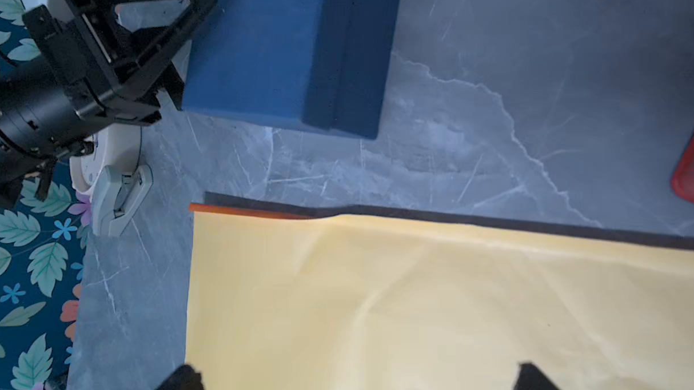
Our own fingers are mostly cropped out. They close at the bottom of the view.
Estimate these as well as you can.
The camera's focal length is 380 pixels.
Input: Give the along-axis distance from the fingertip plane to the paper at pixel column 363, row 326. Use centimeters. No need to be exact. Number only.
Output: 12
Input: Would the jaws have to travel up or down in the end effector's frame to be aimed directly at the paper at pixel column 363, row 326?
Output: down
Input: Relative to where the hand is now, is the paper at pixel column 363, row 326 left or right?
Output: right
